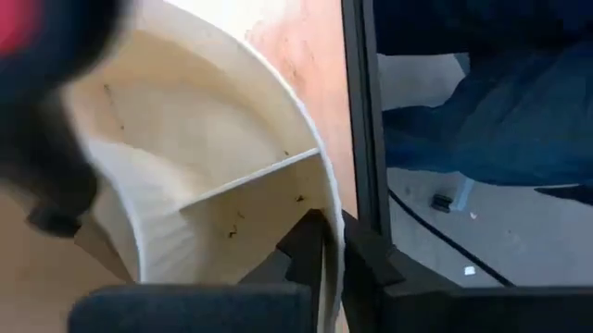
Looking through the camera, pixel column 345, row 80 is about 188 millimeters away.
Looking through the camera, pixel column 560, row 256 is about 974 millimeters away.
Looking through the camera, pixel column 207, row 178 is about 127 millimeters away.
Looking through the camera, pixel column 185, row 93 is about 123 millimeters away.
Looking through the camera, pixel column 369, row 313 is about 65 millimeters away.
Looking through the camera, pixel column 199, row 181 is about 126 millimeters away.
